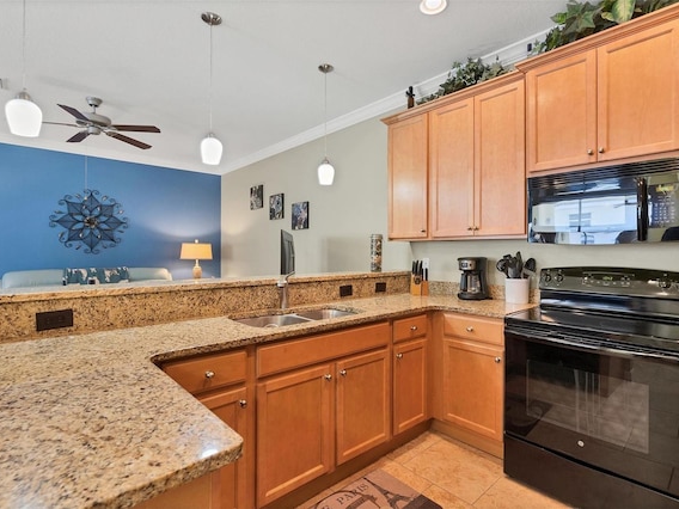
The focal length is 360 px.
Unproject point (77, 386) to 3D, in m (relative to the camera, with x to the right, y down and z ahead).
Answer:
(-0.75, 0.38, 1.07)

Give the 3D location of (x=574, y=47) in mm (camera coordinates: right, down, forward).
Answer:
(1320, -1165, 1987)

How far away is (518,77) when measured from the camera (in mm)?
2284

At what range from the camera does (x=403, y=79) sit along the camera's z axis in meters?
3.06

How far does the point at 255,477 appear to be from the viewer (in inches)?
64.5

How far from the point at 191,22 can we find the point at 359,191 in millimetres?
1994

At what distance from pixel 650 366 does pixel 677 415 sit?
21 cm

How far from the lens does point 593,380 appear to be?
1697 millimetres

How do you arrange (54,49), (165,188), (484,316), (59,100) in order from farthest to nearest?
(165,188), (59,100), (54,49), (484,316)

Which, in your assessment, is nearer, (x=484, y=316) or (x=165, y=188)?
(x=484, y=316)

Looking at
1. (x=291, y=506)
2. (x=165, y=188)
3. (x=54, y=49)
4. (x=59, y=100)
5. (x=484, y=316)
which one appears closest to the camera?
(x=291, y=506)

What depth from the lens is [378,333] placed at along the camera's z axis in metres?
2.14

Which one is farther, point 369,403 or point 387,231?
point 387,231

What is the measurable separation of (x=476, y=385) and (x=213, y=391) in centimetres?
155

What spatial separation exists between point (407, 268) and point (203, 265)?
13.9 ft

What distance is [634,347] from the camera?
5.20 ft

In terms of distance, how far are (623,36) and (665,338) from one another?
1538 millimetres

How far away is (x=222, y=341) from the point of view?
157cm

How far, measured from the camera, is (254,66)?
115 inches

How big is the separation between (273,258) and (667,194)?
14.4 ft

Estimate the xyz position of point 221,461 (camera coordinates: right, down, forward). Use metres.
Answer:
(-0.22, 0.39, 0.70)

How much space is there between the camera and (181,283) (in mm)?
2098
